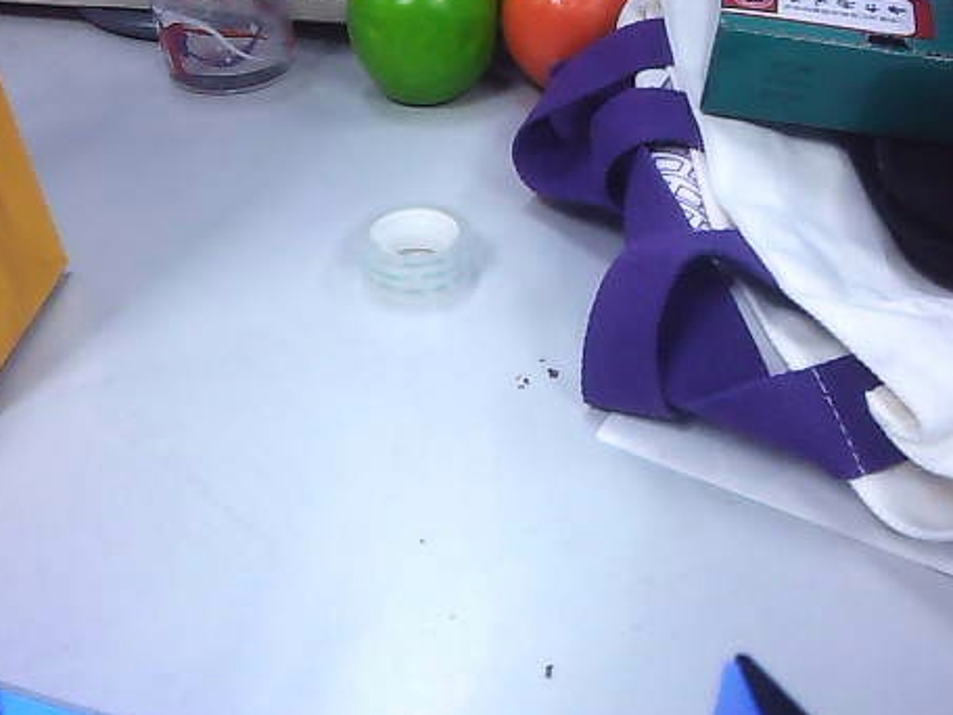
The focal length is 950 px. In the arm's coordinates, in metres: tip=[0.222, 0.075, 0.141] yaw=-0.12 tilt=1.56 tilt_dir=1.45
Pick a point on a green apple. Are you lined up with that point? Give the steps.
Green apple: pixel (425, 21)
Where the gripper would land if lowered vertically: below the picture
Gap right in the picture ≈ -0.012 m
Gap up in the picture ≈ 0.411 m
Picture right, in the arm's axes = (cos(yaw), sin(yaw)) = (cos(-0.12), sin(-0.12)) = (0.993, -0.120)
Picture up, in the arm's axes = (-sin(yaw), cos(yaw)) = (0.120, 0.993)
Move = gap right * picture right + gap up * picture up = -0.012 * (0.993, -0.120) + 0.411 * (0.120, 0.993) = (0.037, 0.410) m
Target = tip + move = (0.222, 0.075) + (0.037, 0.410) = (0.259, 0.485) m
Length of the move = sqrt(0.037^2 + 0.410^2) = 0.412 m
Lined up (within 0.02 m)? 0.412 >= 0.02, so no
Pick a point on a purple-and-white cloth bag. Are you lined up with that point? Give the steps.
Purple-and-white cloth bag: pixel (772, 308)
Where the gripper would land if lowered vertically: below the picture
Gap right in the picture ≈ 0.100 m
Gap up in the picture ≈ 0.182 m
Picture right, in the arm's axes = (cos(yaw), sin(yaw)) = (cos(-0.12), sin(-0.12)) = (0.993, -0.120)
Picture up, in the arm's axes = (-sin(yaw), cos(yaw)) = (0.120, 0.993)
Move = gap right * picture right + gap up * picture up = 0.100 * (0.993, -0.120) + 0.182 * (0.120, 0.993) = (0.121, 0.169) m
Target = tip + move = (0.222, 0.075) + (0.121, 0.169) = (0.343, 0.244) m
Length of the move = sqrt(0.121^2 + 0.169^2) = 0.208 m
Lined up (within 0.02 m)? 0.208 >= 0.02, so no
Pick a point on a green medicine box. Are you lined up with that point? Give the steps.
Green medicine box: pixel (868, 5)
Where the gripper would land if lowered vertically: below the picture
Gap right in the picture ≈ 0.148 m
Gap up in the picture ≈ 0.276 m
Picture right, in the arm's axes = (cos(yaw), sin(yaw)) = (cos(-0.12), sin(-0.12)) = (0.993, -0.120)
Picture up, in the arm's axes = (-sin(yaw), cos(yaw)) = (0.120, 0.993)
Move = gap right * picture right + gap up * picture up = 0.148 * (0.993, -0.120) + 0.276 * (0.120, 0.993) = (0.180, 0.256) m
Target = tip + move = (0.222, 0.075) + (0.180, 0.256) = (0.402, 0.331) m
Length of the move = sqrt(0.180^2 + 0.256^2) = 0.313 m
Lined up (within 0.02 m)? 0.313 >= 0.02, so no
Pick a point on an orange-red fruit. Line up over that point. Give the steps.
Orange-red fruit: pixel (573, 9)
Where the gripper would land if lowered vertically: below the picture
Gap right in the picture ≈ 0.060 m
Gap up in the picture ≈ 0.410 m
Picture right, in the arm's axes = (cos(yaw), sin(yaw)) = (cos(-0.12), sin(-0.12)) = (0.993, -0.120)
Picture up, in the arm's axes = (-sin(yaw), cos(yaw)) = (0.120, 0.993)
Move = gap right * picture right + gap up * picture up = 0.060 * (0.993, -0.120) + 0.410 * (0.120, 0.993) = (0.109, 0.400) m
Target = tip + move = (0.222, 0.075) + (0.109, 0.400) = (0.331, 0.475) m
Length of the move = sqrt(0.109^2 + 0.400^2) = 0.415 m
Lined up before moving (within 0.02 m)? 0.415 >= 0.02, so no
